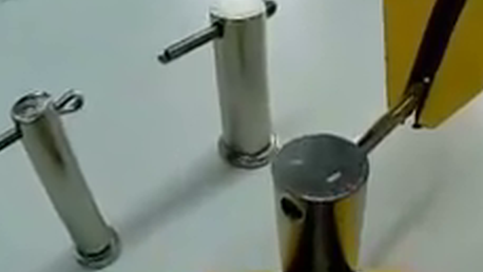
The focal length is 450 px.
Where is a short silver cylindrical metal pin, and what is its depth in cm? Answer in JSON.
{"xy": [317, 167], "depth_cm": 9.1}
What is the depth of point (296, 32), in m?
0.280
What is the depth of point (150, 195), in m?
0.163
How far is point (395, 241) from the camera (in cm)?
14.7
